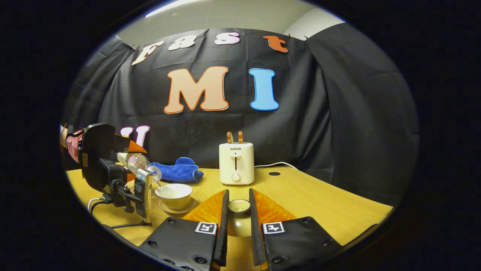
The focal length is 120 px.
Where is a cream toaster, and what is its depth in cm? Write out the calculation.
Location: (236, 163)
Opposite edges: (218, 159), (253, 158)
Span in the image = sqrt((253 - 218)^2 + (159 - 158)^2) = 35 px
Real span ≈ 12.6 cm
Depth = focal length * real span / span in the image = 120 * 12.6 / 35 = 43.2 cm
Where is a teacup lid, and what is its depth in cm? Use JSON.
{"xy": [239, 206], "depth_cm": 11.2}
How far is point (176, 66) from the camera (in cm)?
58.2
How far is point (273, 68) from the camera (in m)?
0.64
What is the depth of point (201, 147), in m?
0.66
